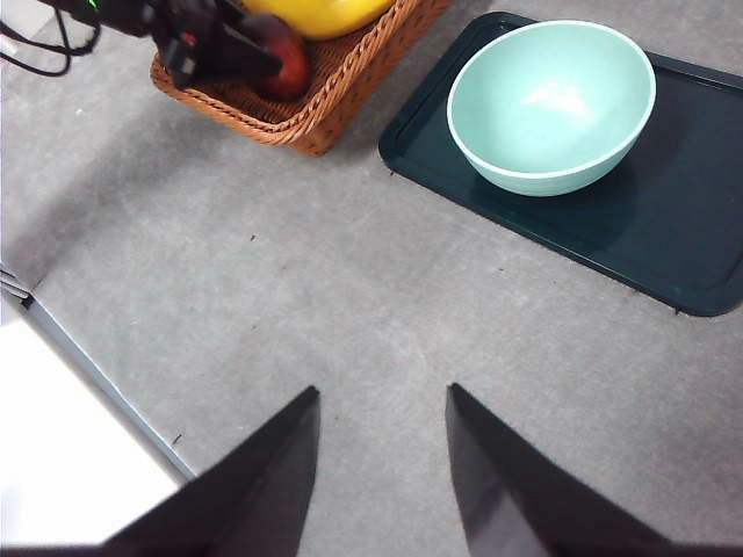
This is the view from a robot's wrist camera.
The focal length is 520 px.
If I add a logo on one half, which half keeps it off the teal bowl at (x=550, y=105), right or left?
A. right
B. left
B
Would the teal bowl at (x=550, y=105) get closer to the centre if the camera's view shifted left?
A. yes
B. no
B
